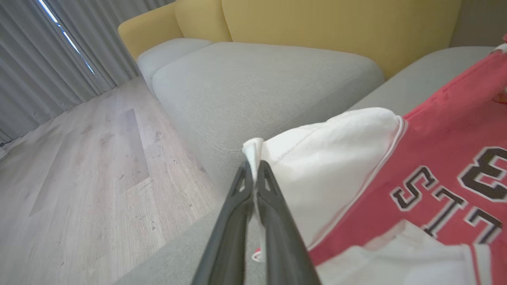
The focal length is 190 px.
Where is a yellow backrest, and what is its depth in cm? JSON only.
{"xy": [391, 31], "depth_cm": 53.0}
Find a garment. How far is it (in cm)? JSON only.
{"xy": [388, 178], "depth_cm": 20.5}
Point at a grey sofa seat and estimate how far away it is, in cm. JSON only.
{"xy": [240, 91], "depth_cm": 55.4}
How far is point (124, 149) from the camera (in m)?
1.285
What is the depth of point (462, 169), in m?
0.194
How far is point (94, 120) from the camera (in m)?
1.911
